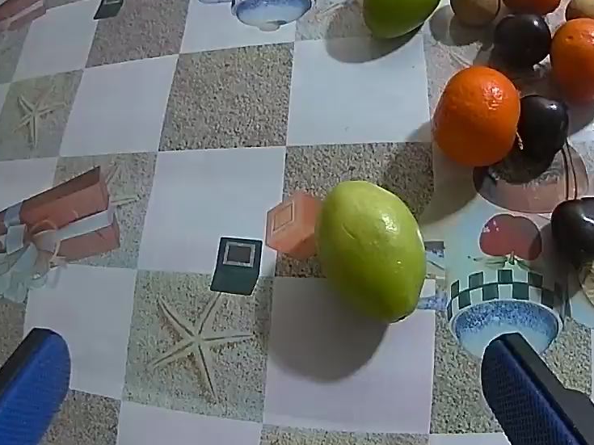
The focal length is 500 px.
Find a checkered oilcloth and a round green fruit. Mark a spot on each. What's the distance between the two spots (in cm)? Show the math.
Checkered oilcloth: pixel (503, 283), depth ≈ 17.9 cm
Round green fruit: pixel (368, 232), depth ≈ 16.7 cm
Gap in the image plane ≈ 6.3 cm
Depth gap = 17.9 - 16.7 = 1.2 cm
Distance = √(gap in the image plane² + depth gap²) = √(6.3² + 1.2²) = 6.4 cm
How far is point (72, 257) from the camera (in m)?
0.236
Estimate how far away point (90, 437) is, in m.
0.197
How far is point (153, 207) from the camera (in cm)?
23.4
